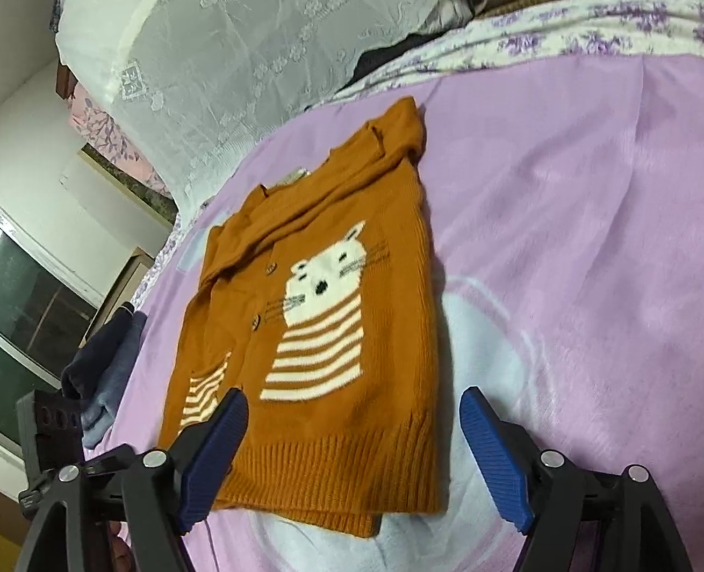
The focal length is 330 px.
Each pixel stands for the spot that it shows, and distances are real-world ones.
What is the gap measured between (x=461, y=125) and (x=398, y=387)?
0.744 feet

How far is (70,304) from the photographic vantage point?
1459 millimetres

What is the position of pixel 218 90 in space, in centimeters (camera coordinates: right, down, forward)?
(-37.6, -55.9, 76.7)

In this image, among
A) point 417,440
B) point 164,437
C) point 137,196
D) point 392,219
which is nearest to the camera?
point 417,440

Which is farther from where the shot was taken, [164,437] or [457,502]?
[164,437]

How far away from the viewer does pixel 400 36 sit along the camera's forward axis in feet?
1.74

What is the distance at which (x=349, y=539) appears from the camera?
10.7 cm

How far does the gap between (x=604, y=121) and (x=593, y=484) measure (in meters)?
0.20

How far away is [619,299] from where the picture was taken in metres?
0.09

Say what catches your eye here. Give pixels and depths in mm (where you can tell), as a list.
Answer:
- window (4,316)
- floral sheet (622,37)
- cardigan (332,316): 197 mm
- white lace net (246,48)

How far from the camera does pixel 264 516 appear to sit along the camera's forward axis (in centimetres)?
13.7

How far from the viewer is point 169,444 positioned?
0.816 feet

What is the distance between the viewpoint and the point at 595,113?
0.15 metres

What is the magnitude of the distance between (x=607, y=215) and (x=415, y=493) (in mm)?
142

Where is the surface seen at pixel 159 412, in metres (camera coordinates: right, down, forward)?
(-0.212, 0.136, 0.300)

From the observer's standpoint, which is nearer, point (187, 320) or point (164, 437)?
point (164, 437)

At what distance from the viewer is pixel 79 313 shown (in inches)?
58.97

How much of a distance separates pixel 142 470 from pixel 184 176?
3.998ft
